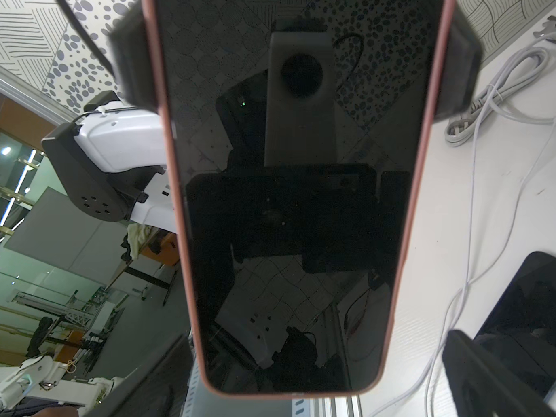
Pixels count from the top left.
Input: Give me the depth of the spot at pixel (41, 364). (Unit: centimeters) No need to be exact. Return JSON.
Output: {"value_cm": 74}
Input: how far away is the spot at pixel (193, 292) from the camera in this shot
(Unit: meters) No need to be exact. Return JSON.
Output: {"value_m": 0.10}
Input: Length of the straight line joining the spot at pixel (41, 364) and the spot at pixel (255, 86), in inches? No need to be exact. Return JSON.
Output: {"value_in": 37}
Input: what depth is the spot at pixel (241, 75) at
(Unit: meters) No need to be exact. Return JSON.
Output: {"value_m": 0.07}
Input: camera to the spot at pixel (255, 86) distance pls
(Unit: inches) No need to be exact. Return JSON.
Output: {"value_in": 3}
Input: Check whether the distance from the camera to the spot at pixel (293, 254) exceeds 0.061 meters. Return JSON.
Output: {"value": true}
